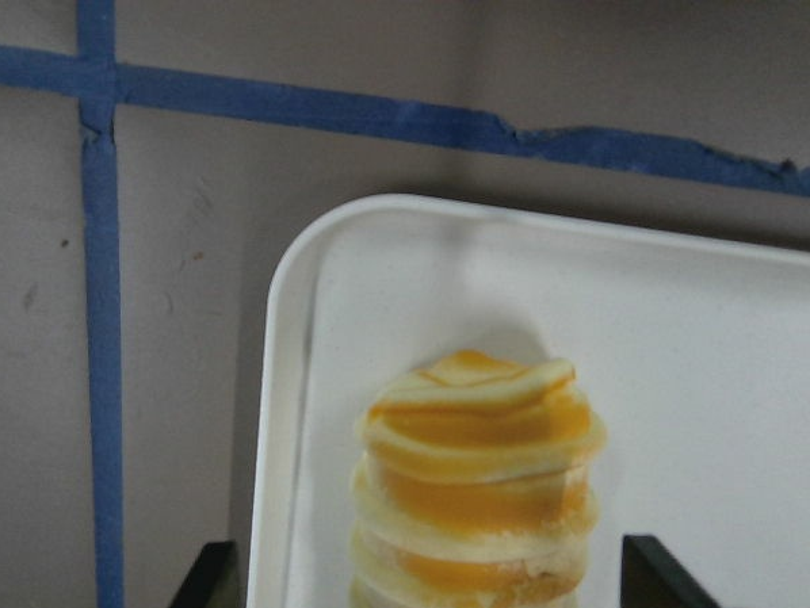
What do the fingertips have to move, sideways, up/down and forward/back, to reach the plate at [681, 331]? Right by 7.3 cm, up by 5.4 cm and forward by 2.3 cm.
